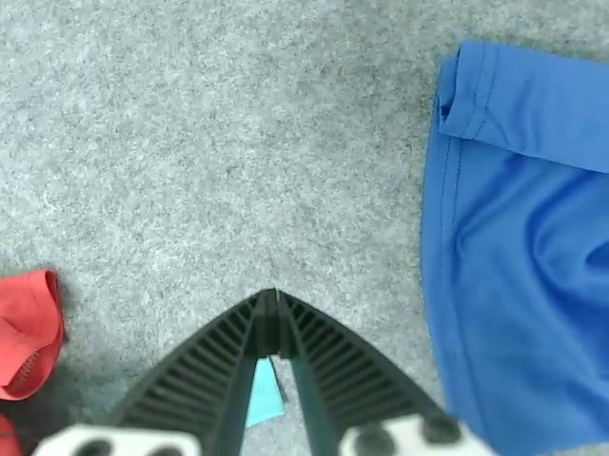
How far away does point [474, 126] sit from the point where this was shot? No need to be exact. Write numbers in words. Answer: Two hundred twenty-eight millimetres
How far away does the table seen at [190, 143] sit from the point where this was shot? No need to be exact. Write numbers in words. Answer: Two hundred sixty-three millimetres
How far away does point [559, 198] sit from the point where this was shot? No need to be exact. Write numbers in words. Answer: Two hundred thirty-four millimetres
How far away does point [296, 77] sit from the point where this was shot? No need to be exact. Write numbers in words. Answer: Two hundred fifty-two millimetres
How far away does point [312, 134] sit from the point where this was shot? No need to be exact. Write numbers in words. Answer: Two hundred fifty-three millimetres
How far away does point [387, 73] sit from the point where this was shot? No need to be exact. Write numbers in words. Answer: Two hundred forty-six millimetres
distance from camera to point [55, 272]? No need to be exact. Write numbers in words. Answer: Two hundred seventy-eight millimetres
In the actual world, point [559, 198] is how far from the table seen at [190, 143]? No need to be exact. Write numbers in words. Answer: Two hundred thirteen millimetres
